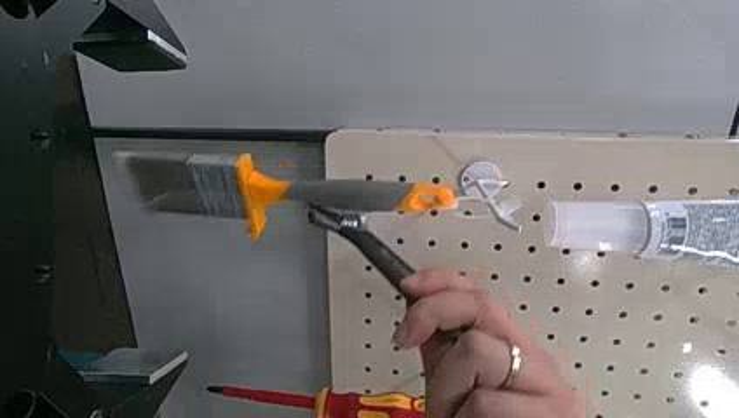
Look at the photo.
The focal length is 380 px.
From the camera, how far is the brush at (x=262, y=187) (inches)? 9.9 inches.
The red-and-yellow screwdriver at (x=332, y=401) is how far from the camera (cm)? 30.7 centimetres.
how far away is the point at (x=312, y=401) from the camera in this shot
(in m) 0.314 metres.
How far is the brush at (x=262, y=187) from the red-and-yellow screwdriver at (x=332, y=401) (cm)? 18.5 centimetres.
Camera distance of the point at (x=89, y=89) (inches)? 14.7 inches.
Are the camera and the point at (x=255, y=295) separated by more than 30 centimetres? Yes.
